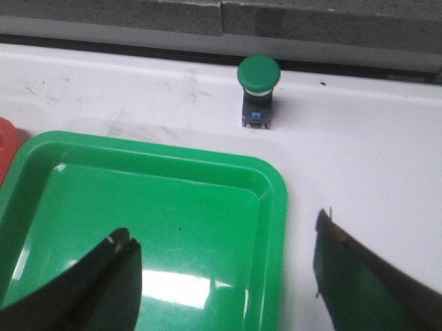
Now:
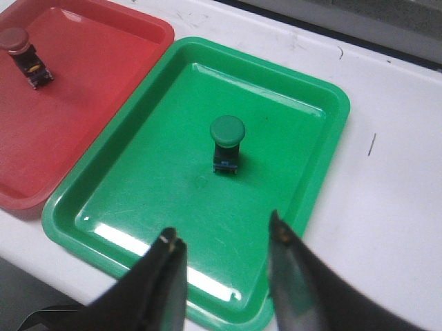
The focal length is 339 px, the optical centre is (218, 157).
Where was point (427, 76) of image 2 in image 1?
[377, 92]
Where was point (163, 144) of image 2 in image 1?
hidden
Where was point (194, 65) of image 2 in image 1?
[62, 168]
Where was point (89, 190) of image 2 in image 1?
out of view
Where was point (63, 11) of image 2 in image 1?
out of view
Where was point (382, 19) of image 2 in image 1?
[299, 40]
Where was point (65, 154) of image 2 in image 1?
out of view
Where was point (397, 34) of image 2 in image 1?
[324, 48]
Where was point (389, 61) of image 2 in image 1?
[323, 83]
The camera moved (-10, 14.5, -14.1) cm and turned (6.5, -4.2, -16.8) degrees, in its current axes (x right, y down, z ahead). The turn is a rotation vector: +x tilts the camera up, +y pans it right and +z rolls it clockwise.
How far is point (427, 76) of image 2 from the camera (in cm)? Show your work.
Match in image 1: (377, 92)
Lens distortion: small
With the camera's turn undone = (377, 92) rotated by (-6.5, 4.2, 16.8) degrees = (414, 183)
Shift in y = 183 - 76 = 107 px
Pixels from centre = 183 - 157 = 26 px
Depth = (focal length · move down - pixels from centre · move ahead) / shift = (339 · 14.5 - 26 · (-14.1)) / 107 = (4915.5 - (-366.6)) / 107 = 5282.1 / 107 = 49.4 cm
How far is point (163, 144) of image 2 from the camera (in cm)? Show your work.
Match in image 1: hidden, so can't triangulate
Depth by eye ≈ 43.5 cm
